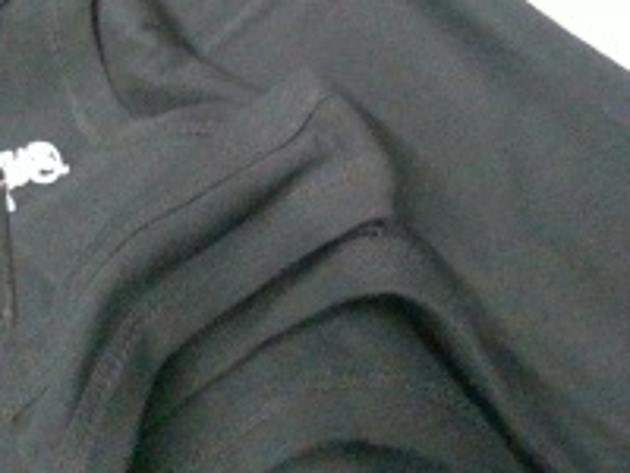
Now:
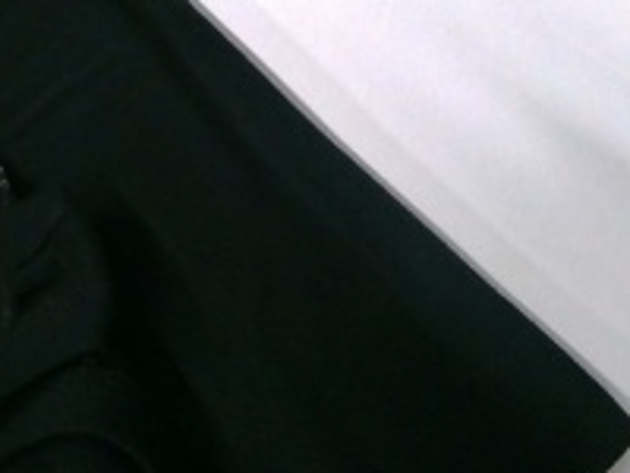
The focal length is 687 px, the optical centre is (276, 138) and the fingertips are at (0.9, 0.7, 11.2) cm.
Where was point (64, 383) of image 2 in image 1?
[344, 255]
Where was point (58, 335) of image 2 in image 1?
[339, 205]
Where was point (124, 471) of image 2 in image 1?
[416, 335]
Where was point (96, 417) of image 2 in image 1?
[393, 279]
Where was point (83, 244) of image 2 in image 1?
[349, 120]
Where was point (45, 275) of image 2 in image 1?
[312, 153]
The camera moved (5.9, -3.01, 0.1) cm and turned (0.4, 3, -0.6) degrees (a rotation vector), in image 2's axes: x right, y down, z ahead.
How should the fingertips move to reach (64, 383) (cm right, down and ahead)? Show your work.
In image 1: (344, 255)
Lens distortion: small
Corrected for the turn = (344, 255) rotated by (-0.4, -3, 0.6) degrees = (307, 260)
Parallax in x = 307 - 64 = 243 px
Pixels from centre = 307 - 276 = 31 px
Depth = (focal length · move right - pixels from centre · move ahead) / parallax = (687 · 5.9 - 31 · 0.1) / 243 = (4053.3 - 3.1) / 243 = 4050.2 / 243 = 16.7 cm
Right of the camera = (x - centre x) · depth / focal length = (64 - 276) · 16.7 / 687 = -5.2 cm
Down from the camera = (y - centre y) · depth / focal length = (383 - 138) · 16.7 / 687 = 6.0 cm
Offset = (right, down, depth) - fingertips = (-5.2, 6.0, 16.7) - (0.9, 0.7, 11.2) = (-6.1, 5.3, 5.5) cm
Between the fingers? no
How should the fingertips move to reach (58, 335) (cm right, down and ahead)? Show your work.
In image 1: (339, 205)
Lens distortion: small
Corrected for the turn = (339, 205) rotated by (-0.4, -3, 0.6) degrees = (302, 210)
Parallax in x = 302 - 58 = 244 px
Pixels from centre = 302 - 276 = 26 px
Depth = (focal length · move right - pixels from centre · move ahead) / parallax = (687 · 5.9 - 26 · 0.1) / 244 = (4053.3 - 2.6) / 244 = 4050.7 / 244 = 16.6 cm
Right of the camera = (x - centre x) · depth / focal length = (58 - 276) · 16.6 / 687 = -5.3 cm
Down from the camera = (y - centre y) · depth / focal length = (335 - 138) · 16.6 / 687 = 4.8 cm
Offset = (right, down, depth) - fingertips = (-5.3, 4.8, 16.6) - (0.9, 0.7, 11.2) = (-6.2, 4.1, 5.4) cm
Between the fingers? no
